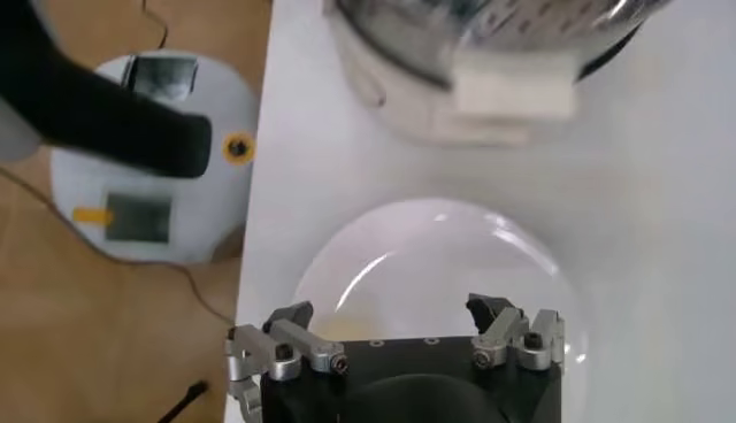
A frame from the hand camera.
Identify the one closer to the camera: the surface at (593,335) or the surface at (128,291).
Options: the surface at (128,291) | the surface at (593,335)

the surface at (593,335)

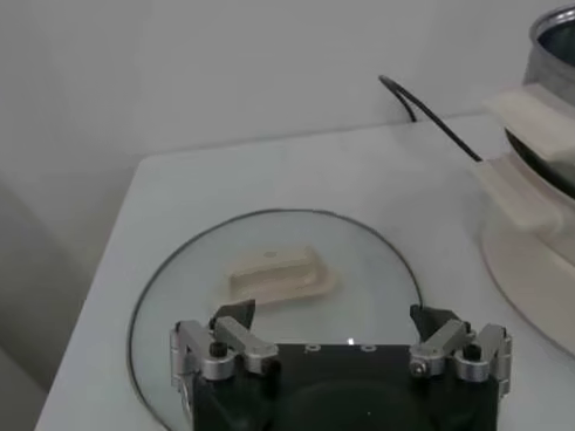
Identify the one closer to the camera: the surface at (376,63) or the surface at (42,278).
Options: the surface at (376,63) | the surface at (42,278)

the surface at (376,63)

